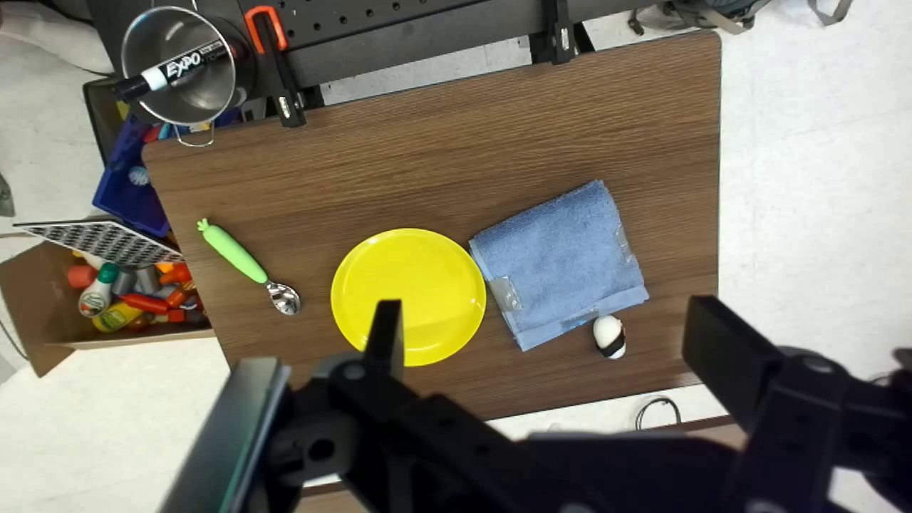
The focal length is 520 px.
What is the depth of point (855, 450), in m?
0.116
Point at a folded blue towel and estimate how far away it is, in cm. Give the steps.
Position in the image: (570, 257)
Opposite edges: (494, 295), (626, 238)
Apparent size = √((626 - 494)² + (295 - 238)²) = 144 px
Physical size ≈ 16.9 cm
Depth = focal length · physical size / apparent size = 520 · 16.9 / 144 = 61.0 cm
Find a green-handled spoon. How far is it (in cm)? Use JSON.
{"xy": [239, 257], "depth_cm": 58.9}
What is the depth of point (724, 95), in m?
1.275
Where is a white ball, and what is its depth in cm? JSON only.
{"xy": [608, 330], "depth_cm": 65.5}
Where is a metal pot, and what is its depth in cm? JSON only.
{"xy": [179, 93], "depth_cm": 53.0}
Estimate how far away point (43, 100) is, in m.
1.203
